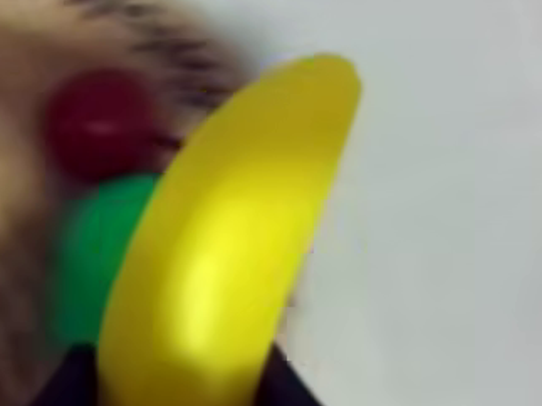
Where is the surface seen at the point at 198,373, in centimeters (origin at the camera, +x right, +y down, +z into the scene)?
(-1.3, 3.0, 11.3)

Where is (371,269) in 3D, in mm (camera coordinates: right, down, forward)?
(51, 33, 324)

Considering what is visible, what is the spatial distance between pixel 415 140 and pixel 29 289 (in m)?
0.205

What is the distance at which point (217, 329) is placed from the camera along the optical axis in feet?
0.371

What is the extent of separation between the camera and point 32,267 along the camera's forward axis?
0.259 meters

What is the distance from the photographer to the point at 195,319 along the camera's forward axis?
0.112 m

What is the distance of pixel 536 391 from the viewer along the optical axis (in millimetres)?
371

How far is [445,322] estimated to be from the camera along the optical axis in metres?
0.342

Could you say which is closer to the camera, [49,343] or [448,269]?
[49,343]

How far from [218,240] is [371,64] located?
234 mm

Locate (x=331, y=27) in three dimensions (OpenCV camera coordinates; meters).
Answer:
(0.031, -0.088, 0.318)

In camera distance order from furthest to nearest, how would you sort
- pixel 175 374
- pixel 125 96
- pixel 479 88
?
pixel 479 88
pixel 125 96
pixel 175 374

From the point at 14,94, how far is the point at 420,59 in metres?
0.207

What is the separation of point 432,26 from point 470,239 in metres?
0.118

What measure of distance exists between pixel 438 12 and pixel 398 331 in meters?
0.174

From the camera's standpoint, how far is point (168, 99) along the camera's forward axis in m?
0.278

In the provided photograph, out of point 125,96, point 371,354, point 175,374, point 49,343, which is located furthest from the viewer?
point 371,354

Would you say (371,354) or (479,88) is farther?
(479,88)

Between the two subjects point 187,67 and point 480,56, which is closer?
point 187,67

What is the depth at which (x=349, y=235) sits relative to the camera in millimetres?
320

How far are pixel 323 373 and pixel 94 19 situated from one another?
19.8 centimetres

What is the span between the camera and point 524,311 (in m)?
0.367

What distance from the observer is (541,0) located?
14.90 inches
